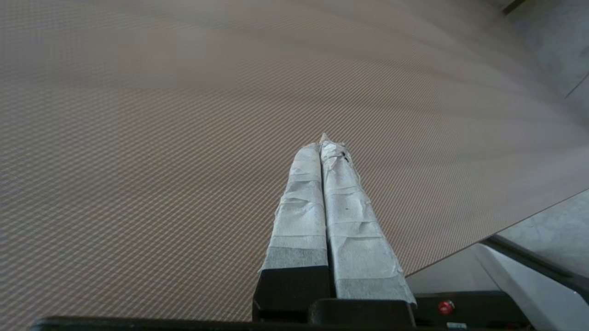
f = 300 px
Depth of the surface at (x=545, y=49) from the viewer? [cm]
66.7 cm
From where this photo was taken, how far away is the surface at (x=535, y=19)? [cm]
67.7 cm
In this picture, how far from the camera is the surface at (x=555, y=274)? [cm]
49.8 cm
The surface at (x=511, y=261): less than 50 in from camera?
yes
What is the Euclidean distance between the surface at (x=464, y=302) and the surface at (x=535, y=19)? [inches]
25.9 in
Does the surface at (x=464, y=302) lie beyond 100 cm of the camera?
no
